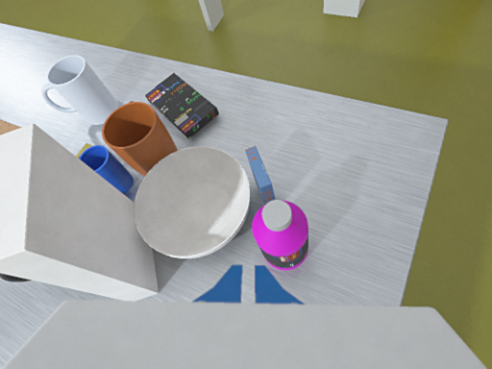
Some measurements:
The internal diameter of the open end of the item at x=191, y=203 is 16.6 centimeters.
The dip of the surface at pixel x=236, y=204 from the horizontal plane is 36 deg.
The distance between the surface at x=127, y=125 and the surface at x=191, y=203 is 16.3 centimeters.
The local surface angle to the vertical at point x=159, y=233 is 45 deg.
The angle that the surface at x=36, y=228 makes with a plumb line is 0 deg.
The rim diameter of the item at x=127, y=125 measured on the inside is 7.8 centimeters.
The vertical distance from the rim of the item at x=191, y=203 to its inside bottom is 5.1 centimeters.
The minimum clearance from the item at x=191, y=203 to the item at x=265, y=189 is 1.0 centimeters.
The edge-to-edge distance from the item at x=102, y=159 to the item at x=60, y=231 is 4.7 centimeters.
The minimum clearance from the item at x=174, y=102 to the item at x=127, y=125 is 2.4 centimeters.
